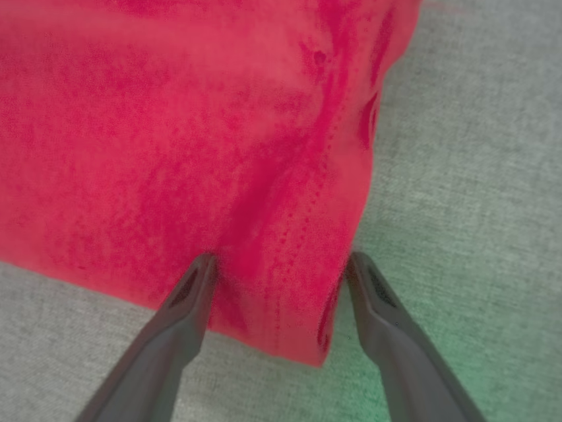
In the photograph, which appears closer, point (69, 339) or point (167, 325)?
point (167, 325)

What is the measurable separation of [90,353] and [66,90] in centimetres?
9.1

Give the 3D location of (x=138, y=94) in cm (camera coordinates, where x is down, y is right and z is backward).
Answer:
(-3.9, -4.7, -10.5)

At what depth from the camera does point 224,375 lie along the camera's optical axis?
105mm

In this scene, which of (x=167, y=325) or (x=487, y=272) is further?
(x=487, y=272)

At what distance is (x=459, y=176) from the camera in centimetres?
10.5

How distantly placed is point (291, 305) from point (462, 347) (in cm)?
5.8

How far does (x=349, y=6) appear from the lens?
0.096 m

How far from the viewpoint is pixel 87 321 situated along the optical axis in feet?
0.360

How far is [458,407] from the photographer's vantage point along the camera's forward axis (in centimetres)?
5.9

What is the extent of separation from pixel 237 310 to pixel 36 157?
0.282ft

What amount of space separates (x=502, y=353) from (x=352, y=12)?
0.113m

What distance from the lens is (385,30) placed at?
9.3cm

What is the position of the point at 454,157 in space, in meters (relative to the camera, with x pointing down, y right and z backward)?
(-0.017, 0.057, -0.106)

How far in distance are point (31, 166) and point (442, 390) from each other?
13.4cm

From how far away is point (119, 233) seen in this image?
0.104 meters

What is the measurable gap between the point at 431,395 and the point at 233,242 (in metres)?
0.062

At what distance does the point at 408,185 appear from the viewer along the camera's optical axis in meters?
0.106

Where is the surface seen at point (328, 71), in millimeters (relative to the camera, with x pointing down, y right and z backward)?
(-42, 14, -97)

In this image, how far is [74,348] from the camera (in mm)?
110
